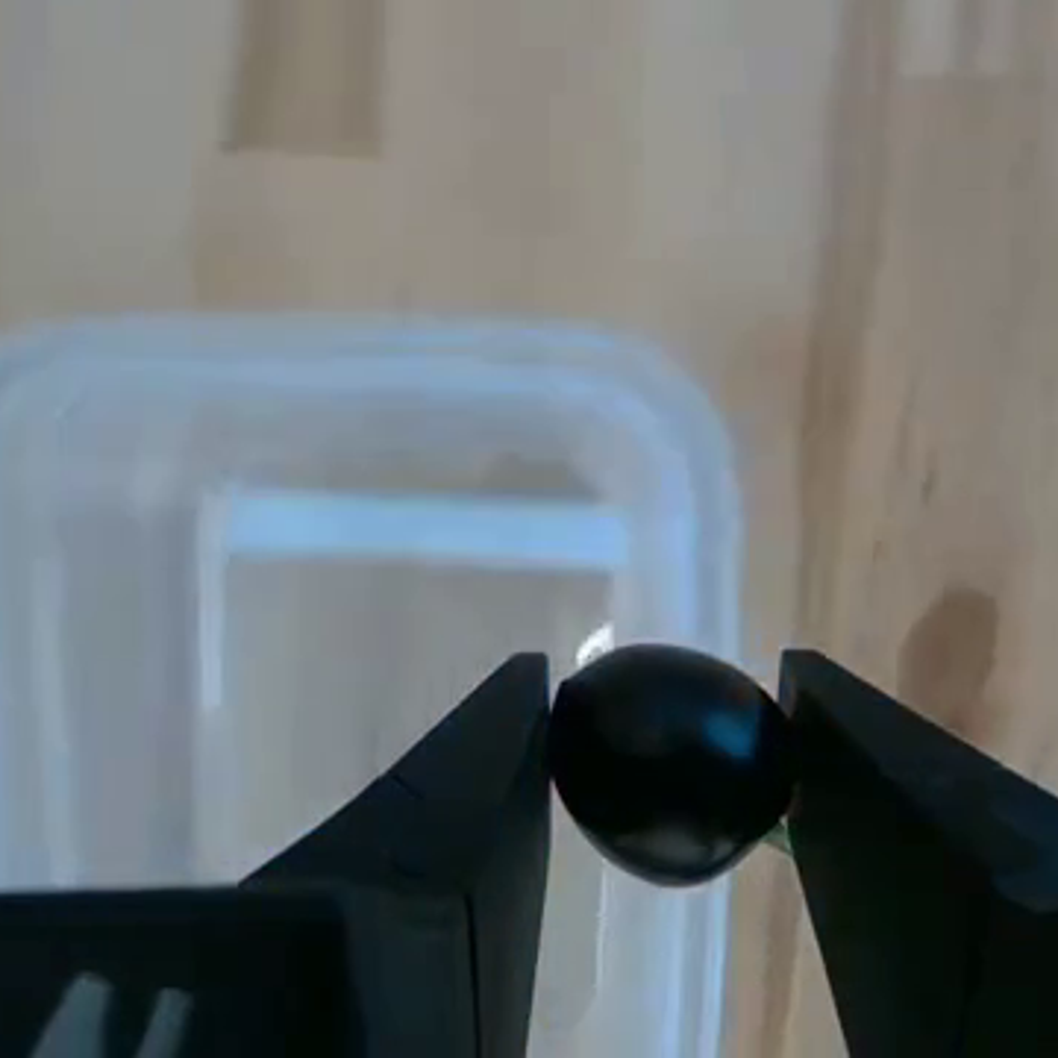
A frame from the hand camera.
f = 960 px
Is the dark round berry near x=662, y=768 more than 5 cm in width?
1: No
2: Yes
1
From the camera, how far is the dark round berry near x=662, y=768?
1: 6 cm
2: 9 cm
2
